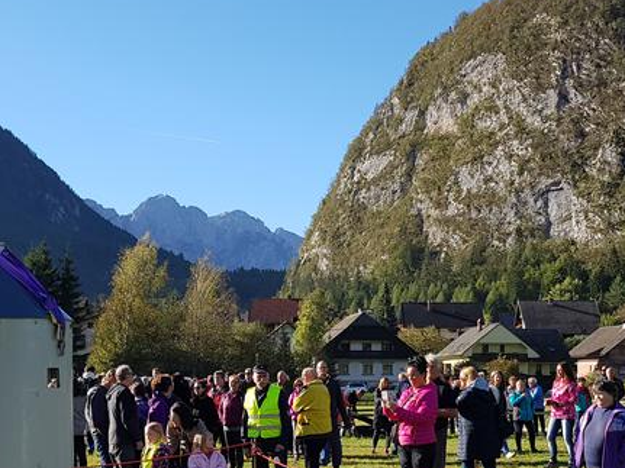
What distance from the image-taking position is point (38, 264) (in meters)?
66.0

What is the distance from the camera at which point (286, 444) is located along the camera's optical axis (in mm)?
20359

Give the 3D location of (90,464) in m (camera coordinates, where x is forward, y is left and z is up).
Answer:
(24.14, 5.12, -5.32)

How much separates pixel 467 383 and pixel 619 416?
7.63 m

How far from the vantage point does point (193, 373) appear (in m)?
60.8

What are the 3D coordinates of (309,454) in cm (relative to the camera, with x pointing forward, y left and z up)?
(1714, 5, -357)

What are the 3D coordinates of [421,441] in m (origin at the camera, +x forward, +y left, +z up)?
(13.04, -1.32, -2.54)

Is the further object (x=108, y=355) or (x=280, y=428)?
(x=108, y=355)

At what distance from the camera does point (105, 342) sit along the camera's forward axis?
59.9 metres

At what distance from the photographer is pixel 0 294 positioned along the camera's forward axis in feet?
30.4

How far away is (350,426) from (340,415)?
30.1ft

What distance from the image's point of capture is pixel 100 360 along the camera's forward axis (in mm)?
60934

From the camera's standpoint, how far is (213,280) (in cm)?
7122

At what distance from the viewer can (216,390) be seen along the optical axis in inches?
1065

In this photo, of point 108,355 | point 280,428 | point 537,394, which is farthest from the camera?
point 108,355

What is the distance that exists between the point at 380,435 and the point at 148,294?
37444 mm

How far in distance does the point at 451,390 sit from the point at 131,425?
17.6 ft

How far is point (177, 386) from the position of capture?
16073 mm

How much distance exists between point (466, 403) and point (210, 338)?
4798 centimetres

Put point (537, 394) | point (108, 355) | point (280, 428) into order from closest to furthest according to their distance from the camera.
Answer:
point (280, 428), point (537, 394), point (108, 355)

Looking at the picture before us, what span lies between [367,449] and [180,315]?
36.5 meters
